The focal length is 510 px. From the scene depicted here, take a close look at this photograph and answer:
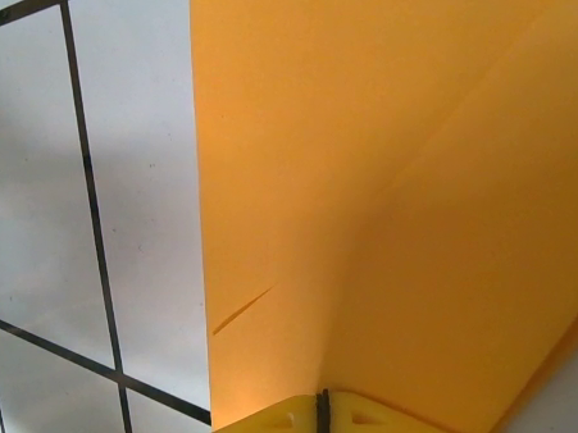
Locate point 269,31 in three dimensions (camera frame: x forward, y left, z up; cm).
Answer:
(8.4, 0.3, 3.0)

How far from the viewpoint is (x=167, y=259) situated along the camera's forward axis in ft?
0.38

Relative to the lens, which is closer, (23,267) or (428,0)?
(428,0)

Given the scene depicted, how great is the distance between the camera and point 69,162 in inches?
5.36

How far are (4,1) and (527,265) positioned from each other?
0.15 meters

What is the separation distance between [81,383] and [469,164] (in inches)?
5.50

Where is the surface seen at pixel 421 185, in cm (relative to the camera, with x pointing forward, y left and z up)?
(7.2, -1.9, 0.4)

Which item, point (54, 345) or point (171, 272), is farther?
point (54, 345)

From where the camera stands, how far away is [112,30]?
0.375 feet

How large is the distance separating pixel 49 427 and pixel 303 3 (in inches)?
6.81

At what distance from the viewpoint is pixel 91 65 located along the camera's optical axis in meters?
0.12

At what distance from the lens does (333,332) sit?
8.7 centimetres

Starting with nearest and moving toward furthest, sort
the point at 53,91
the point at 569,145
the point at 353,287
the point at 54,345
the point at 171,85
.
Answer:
the point at 569,145, the point at 353,287, the point at 171,85, the point at 53,91, the point at 54,345

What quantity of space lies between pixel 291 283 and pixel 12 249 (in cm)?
12.2

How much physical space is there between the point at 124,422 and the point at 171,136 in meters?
0.09

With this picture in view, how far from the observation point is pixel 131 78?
113 mm

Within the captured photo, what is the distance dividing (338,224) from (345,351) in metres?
0.02

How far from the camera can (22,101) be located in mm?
147

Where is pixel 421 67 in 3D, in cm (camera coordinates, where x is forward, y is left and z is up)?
(6.9, -1.8, 2.0)

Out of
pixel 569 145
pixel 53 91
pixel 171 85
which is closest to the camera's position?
pixel 569 145

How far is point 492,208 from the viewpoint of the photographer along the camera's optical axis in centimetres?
6.6

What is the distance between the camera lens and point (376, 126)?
0.07m

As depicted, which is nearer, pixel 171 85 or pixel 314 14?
pixel 314 14
